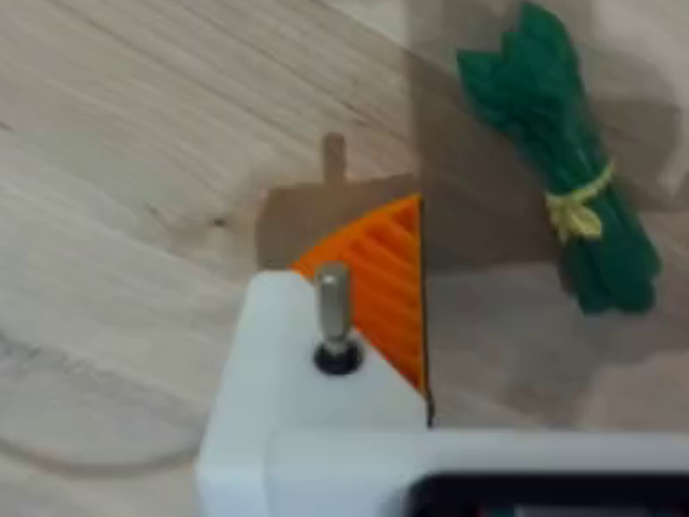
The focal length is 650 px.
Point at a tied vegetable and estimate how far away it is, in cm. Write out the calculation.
Location: (563, 179)
Endpoints: (502, 36), (640, 310)
Size in the image = sqrt((640 - 502)^2 + (310 - 36)^2) = 307 px
Physical size: about 9.6 cm
Depth = focal length * physical size / size in the image = 650 * 9.6 / 307 = 20.3 cm
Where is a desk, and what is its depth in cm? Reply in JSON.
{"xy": [72, 143], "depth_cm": 19.3}
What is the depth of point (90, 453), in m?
0.223
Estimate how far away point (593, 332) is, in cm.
23.4
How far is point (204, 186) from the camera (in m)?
0.201
